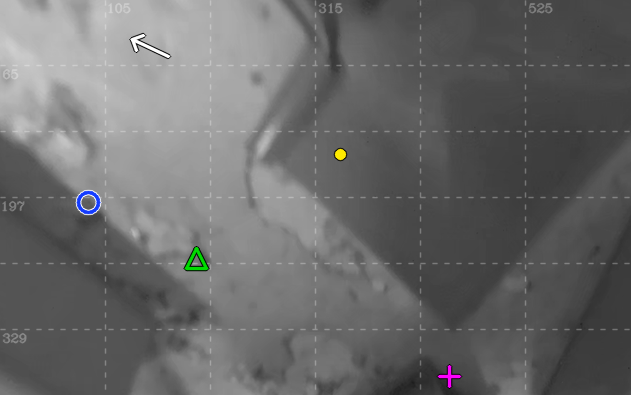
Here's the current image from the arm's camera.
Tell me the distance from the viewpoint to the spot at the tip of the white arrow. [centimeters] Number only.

6.0

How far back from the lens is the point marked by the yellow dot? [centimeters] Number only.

5.4

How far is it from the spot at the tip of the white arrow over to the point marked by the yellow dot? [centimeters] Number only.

2.7

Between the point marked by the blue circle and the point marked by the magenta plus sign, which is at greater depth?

point marked by the magenta plus sign

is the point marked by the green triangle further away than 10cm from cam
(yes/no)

no

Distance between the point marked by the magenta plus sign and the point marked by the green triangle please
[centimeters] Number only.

5.2

